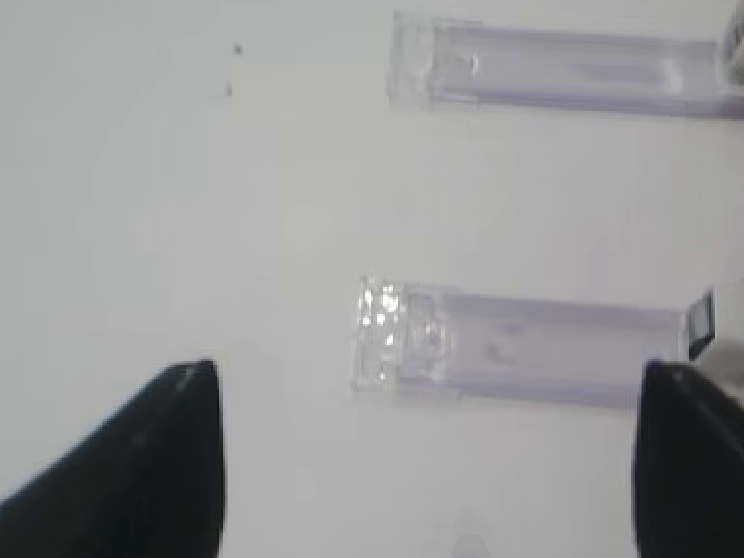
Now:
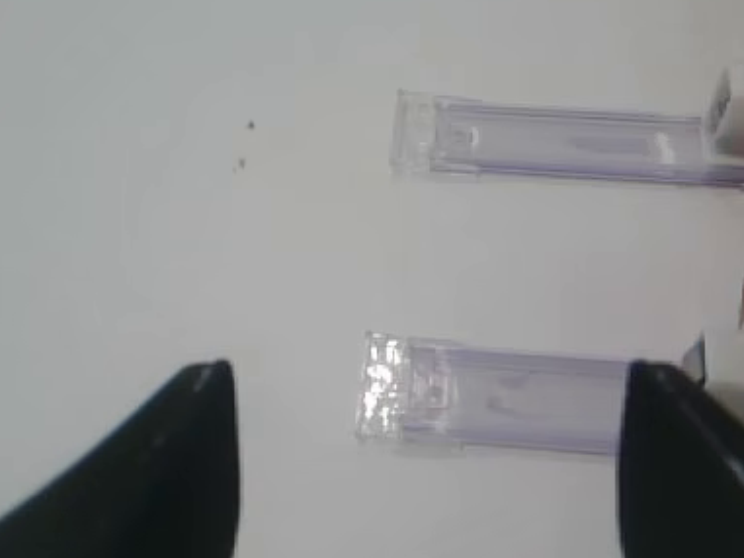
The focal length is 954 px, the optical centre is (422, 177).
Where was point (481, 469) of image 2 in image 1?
[478, 418]
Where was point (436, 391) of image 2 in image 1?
[433, 339]
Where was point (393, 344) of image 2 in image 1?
[389, 290]
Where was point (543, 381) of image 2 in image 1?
[544, 327]
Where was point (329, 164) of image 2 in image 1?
[320, 95]
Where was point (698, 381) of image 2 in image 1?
[704, 336]
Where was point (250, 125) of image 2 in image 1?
[237, 52]
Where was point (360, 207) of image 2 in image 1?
[353, 142]
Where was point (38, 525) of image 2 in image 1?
on the gripper
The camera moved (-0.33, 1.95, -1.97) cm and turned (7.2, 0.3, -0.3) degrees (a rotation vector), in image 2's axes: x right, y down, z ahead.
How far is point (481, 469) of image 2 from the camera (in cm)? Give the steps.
In image 1: (478, 418)
Lens distortion: small
With the camera's turn undone = (478, 418) rotated by (-7.2, -0.3, 0.3) degrees = (474, 551)
Disparity in y = 551 - 469 = 82 px
Pixels from centre = 551 - 177 = 374 px
Depth = (focal length · move down - pixels from centre · move ahead) / disparity = (954 · 1.95 - 374 · (-1.97)) / 82 = (1860.3 - (-736.78)) / 82 = 2597.08 / 82 = 31.7 cm
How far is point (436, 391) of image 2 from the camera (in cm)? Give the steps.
In image 1: (433, 339)
Lens distortion: small
With the camera's turn undone = (433, 339) rotated by (-7.2, -0.3, 0.3) degrees = (427, 466)
Disparity in y = 466 - 391 = 75 px
Pixels from centre = 466 - 177 = 289 px
Depth = (focal length · move down - pixels from centre · move ahead) / disparity = (954 · 1.95 - 289 · (-1.97)) / 75 = (1860.3 - (-569.33)) / 75 = 2429.63 / 75 = 32.4 cm
